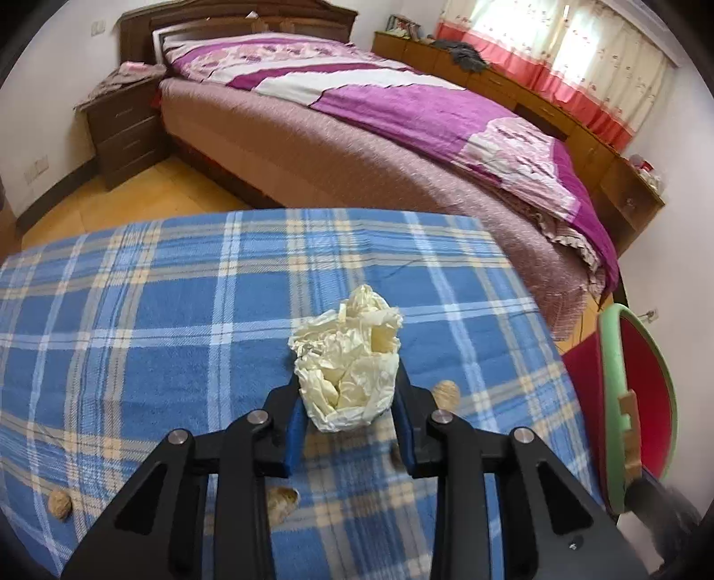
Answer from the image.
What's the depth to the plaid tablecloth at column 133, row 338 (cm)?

About 12.5 cm.

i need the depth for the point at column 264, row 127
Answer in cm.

Its depth is about 65.9 cm.

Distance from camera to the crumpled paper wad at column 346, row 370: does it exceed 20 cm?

No

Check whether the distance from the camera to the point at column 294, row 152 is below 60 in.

Yes

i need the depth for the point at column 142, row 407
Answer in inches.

4.2 in from the camera.

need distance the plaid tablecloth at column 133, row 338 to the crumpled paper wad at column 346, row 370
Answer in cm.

The distance is about 13.4 cm.

